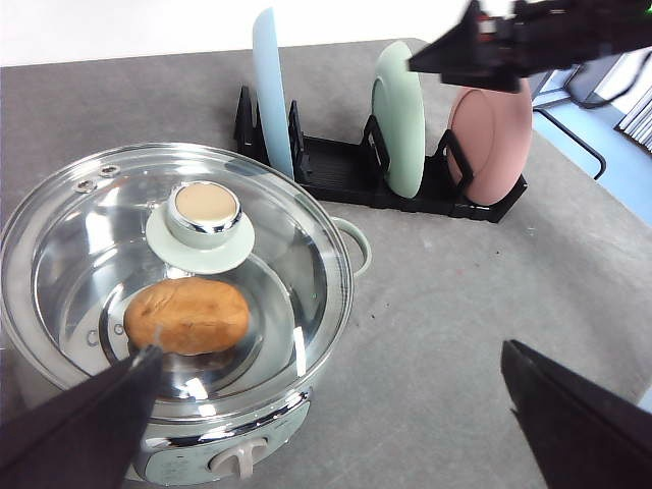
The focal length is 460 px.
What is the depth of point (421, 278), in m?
0.592
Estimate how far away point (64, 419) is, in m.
0.087
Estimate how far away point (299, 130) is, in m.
0.621
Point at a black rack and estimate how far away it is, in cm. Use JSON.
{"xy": [336, 170], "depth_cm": 67.6}
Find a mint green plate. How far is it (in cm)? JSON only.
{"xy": [397, 101], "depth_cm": 52.3}
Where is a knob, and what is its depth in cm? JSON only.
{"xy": [240, 457], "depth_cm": 29.6}
